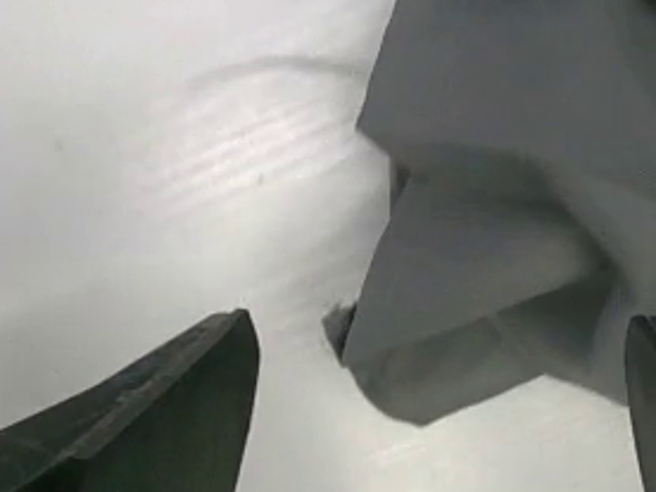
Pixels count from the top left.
<question>How far away does pixel 117,360 sit from the point where this was shot? In centimeters, please. Format: JSON</question>
<answer>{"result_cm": 29.5}</answer>
<question>Compute the depth of pixel 376,452 in camera coordinates. In centimeters, please. Format: JSON</question>
<answer>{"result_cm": 29.0}</answer>
<question>how far away is pixel 609,417 from the camera in this shot
In centimeters, please. Format: JSON</question>
<answer>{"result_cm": 27.5}</answer>
<question>Find the difference in distance from the camera, pixel 5,312 versus pixel 429,215. In centimeters, please. Format: JSON</question>
<answer>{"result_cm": 5.0}</answer>
<question>Pixel 633,262 — depth? In centimeters, please. Format: JSON</question>
<answer>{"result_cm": 22.4}</answer>
<question>How far does the camera sit from pixel 272,348? In centimeters, please. Format: JSON</question>
<answer>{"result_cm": 28.6}</answer>
